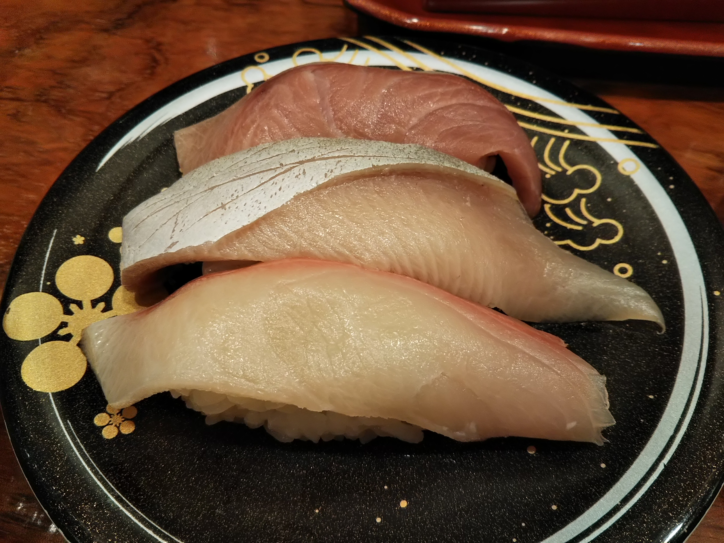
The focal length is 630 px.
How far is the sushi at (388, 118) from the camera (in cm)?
14.3
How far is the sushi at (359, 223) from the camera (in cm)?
12.7
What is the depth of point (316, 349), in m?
0.100
